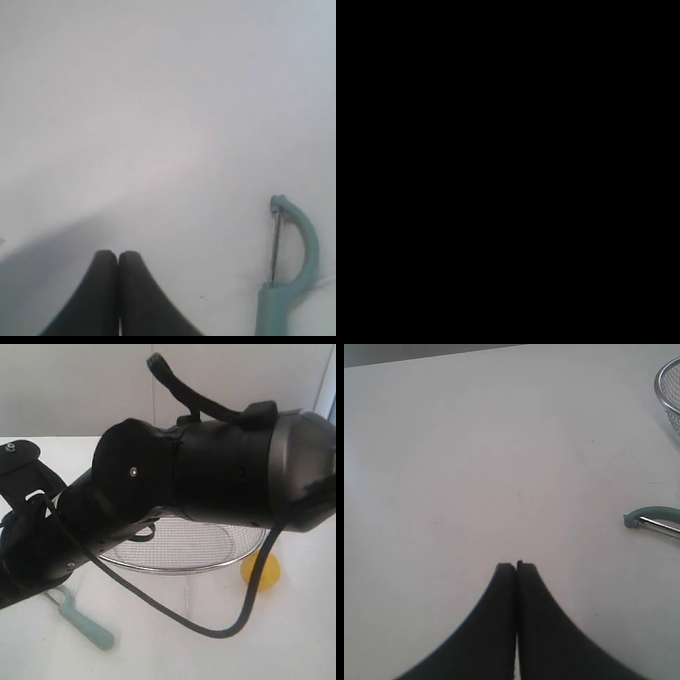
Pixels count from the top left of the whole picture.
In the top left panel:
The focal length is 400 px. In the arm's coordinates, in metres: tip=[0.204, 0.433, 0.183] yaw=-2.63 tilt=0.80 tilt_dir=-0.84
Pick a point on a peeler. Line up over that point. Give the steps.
Peeler: pixel (283, 308)
Going straight down, the gripper lands at: (165, 329)
Gap right in the image ≈ 0.077 m
Gap up in the image ≈ 0.012 m
Image right, in the arm's axes = (cos(yaw), sin(yaw)) = (cos(-2.63), sin(-2.63)) = (-0.872, -0.490)
Image up, in the arm's axes = (-sin(yaw), cos(yaw)) = (0.490, -0.872)
Move = gap right × image right + gap up × image up = 0.077 × (-0.872, -0.490) + 0.012 × (0.490, -0.872) = (-0.061, -0.048) m
Target = tip + move = (0.204, 0.433) + (-0.061, -0.048) = (0.143, 0.385) m
Length of the move = √((-0.061)² + (-0.048)²) = 0.078 m
Lined up before moving (within 0.02 m)? 0.078 ≥ 0.02, so no
